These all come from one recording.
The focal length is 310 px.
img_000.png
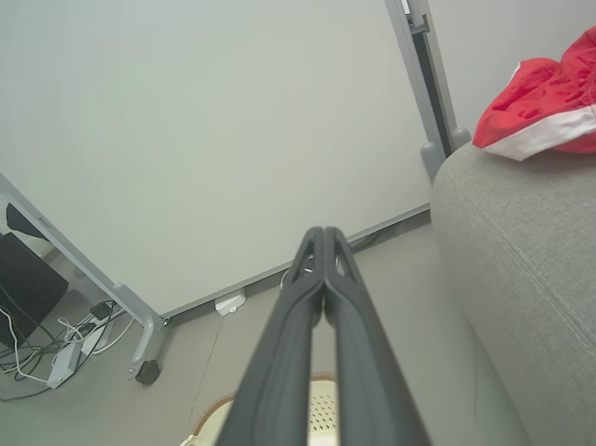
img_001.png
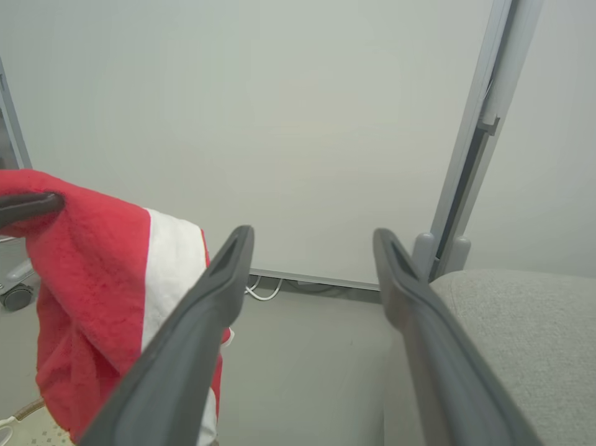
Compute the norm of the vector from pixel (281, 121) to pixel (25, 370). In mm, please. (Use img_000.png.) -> ~1586 millimeters
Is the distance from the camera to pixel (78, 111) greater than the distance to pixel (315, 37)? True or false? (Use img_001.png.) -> true
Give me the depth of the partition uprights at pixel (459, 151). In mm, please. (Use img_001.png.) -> ~577 millimeters
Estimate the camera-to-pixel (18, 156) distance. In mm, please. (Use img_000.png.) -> ~745 millimeters
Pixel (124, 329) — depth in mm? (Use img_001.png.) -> ~169 millimeters
